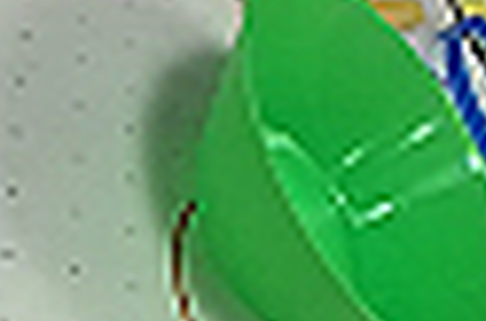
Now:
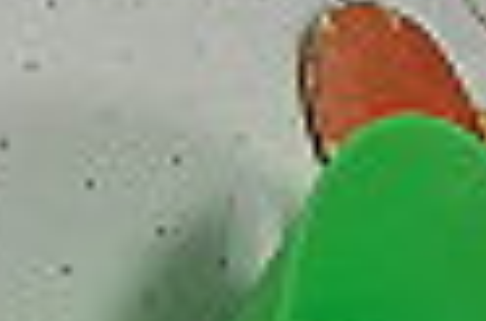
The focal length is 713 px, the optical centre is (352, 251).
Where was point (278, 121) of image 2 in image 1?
[225, 10]
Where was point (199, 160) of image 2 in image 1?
[183, 31]
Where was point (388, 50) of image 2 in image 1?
out of view
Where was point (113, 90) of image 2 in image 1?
out of view
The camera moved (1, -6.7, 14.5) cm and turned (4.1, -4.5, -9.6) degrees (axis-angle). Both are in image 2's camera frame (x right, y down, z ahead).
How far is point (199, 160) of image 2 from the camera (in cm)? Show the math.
Same point in image 1: (183, 31)
Lens distortion: small
With the camera's turn undone = (183, 31) rotated by (-4.1, 4.5, 9.6) degrees = (277, 69)
Shift in y = 69 - 160 = -91 px
Pixels from centre = 69 - 251 = -182 px
Depth = (focal length * move down - pixels from centre * move ahead) / shift = (713 * (-6.7) - (-182) * 14.5) / (-91) = (-4777.1 - (-2639)) / (-91) = -2138.1 / (-91) = 23.5 cm
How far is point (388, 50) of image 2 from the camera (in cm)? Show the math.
Same point in image 1: out of view, so can't triangulate
Depth ≈ 35.2 cm
